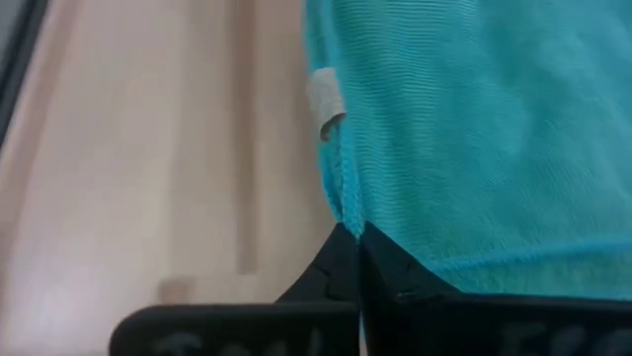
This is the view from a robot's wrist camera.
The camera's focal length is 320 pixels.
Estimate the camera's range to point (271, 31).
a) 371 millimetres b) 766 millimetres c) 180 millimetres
c
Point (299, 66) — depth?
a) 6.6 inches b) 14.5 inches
a
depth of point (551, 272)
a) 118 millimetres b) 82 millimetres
a
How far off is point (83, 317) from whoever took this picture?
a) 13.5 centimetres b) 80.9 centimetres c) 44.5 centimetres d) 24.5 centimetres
a
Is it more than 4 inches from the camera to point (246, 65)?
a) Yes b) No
a
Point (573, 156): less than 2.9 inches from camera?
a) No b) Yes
a
